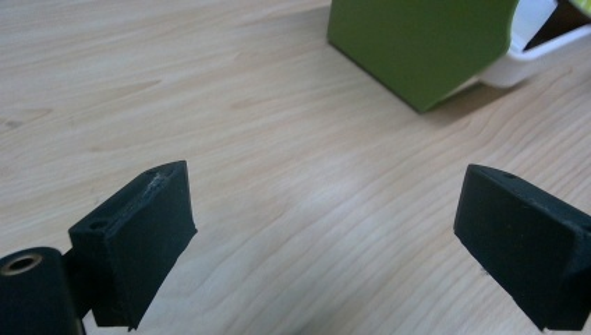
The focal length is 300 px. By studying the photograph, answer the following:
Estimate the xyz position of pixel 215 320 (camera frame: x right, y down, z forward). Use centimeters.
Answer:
(-3.4, 6.5, 12.9)

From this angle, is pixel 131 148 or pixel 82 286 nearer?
pixel 82 286

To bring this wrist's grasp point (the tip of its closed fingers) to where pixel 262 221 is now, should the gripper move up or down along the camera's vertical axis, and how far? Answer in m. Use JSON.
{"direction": "down", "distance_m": 0.021}

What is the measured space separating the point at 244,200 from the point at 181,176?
8.0 centimetres

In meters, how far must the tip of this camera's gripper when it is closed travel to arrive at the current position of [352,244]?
0.06

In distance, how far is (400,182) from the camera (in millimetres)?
184

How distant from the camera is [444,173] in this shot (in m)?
0.19

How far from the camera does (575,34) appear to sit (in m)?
0.19

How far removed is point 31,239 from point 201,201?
0.265ft

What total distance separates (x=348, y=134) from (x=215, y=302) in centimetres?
13.1

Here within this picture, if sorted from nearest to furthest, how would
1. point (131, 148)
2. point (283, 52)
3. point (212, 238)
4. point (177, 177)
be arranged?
1. point (177, 177)
2. point (212, 238)
3. point (131, 148)
4. point (283, 52)

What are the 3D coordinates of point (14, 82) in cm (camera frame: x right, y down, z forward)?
(-20.2, -6.1, 21.6)

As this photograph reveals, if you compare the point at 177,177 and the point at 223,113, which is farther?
the point at 223,113

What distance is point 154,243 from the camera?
7.6 centimetres

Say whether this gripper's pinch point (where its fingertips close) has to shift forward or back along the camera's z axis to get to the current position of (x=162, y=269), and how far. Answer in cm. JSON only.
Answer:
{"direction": "back", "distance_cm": 3.3}

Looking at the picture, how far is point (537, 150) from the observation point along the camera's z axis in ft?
0.69

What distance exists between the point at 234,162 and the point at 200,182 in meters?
0.02

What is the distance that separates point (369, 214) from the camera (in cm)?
16.8

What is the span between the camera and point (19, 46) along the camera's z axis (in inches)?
9.60

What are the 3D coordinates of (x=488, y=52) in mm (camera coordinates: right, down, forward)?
(108, -64, 167)

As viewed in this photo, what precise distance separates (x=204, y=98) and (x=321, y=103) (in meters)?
0.09

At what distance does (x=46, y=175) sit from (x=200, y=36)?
0.17 metres

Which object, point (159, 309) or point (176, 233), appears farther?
point (159, 309)

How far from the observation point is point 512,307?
0.14 m

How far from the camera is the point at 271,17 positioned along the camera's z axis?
0.31m

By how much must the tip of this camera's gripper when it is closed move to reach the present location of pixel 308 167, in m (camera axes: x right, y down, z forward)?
(-0.002, -0.007, 0.072)

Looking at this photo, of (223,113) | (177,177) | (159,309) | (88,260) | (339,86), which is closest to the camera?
(88,260)
